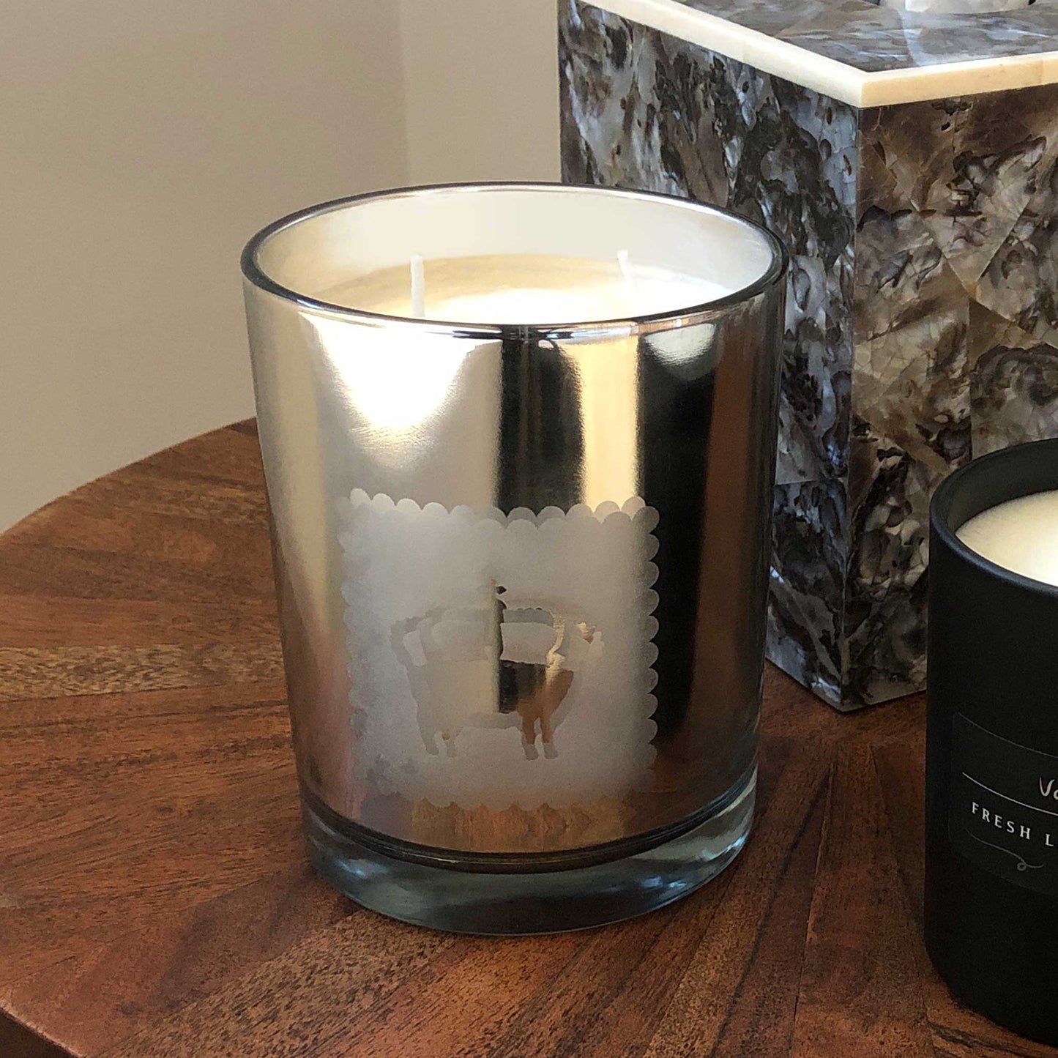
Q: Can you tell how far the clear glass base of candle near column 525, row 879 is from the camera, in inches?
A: 17in, roughly.
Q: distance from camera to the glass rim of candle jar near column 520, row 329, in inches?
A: Looks like 15in.
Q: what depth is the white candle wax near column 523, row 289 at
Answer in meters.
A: The depth is 0.47m.
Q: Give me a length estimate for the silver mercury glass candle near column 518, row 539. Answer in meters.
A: It's 0.14m long.
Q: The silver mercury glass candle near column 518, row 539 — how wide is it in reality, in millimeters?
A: That'd be about 94mm.
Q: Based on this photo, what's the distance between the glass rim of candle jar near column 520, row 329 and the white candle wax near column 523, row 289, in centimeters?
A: That's roughly 8cm.
